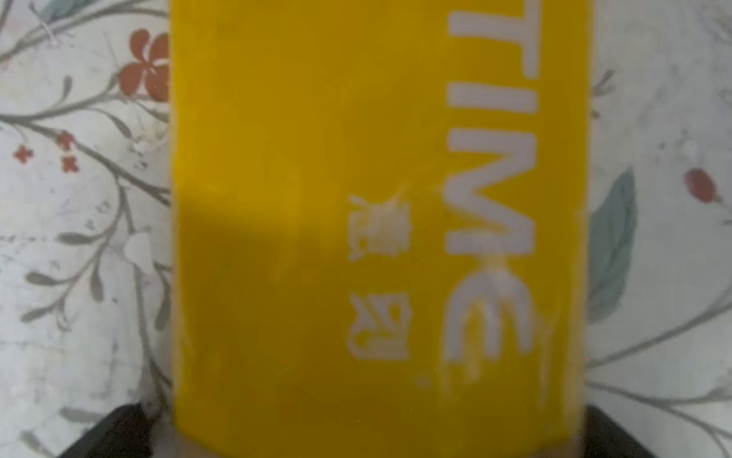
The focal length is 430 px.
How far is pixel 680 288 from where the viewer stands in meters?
0.10

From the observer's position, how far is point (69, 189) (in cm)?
9.5

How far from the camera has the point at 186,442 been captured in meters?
0.08

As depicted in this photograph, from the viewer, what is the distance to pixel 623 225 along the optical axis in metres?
0.10

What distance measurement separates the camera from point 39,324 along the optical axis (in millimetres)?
98

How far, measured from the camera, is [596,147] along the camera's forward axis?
0.312ft

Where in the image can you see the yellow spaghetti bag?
[365,112]

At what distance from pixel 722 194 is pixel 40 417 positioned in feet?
0.53

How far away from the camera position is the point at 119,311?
0.10 meters

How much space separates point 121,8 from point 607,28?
0.11 meters

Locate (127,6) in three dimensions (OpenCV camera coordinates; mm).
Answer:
(-53, -47, 90)

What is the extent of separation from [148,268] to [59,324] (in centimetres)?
2.4

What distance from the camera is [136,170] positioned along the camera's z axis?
9.4cm

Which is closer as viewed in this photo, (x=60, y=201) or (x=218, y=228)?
(x=218, y=228)

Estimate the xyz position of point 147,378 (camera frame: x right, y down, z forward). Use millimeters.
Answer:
(-49, 31, 99)

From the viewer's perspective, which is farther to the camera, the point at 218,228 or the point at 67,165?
the point at 67,165

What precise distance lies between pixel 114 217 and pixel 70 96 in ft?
0.09
